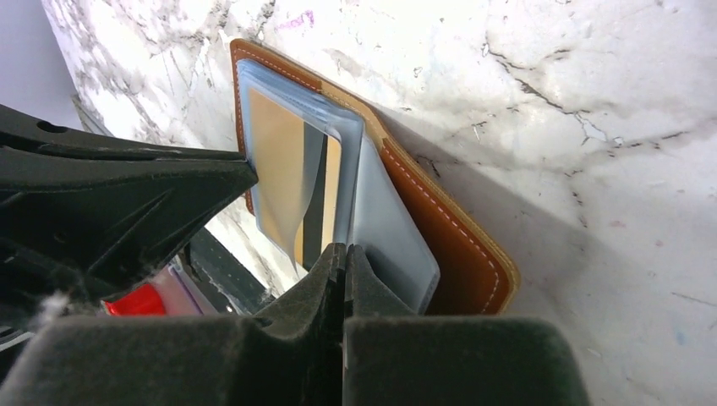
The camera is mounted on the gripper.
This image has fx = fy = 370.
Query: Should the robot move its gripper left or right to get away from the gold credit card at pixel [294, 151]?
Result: right
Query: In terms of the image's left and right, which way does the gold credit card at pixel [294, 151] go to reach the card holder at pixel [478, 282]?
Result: right
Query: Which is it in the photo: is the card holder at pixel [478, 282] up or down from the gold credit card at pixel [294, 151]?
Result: down
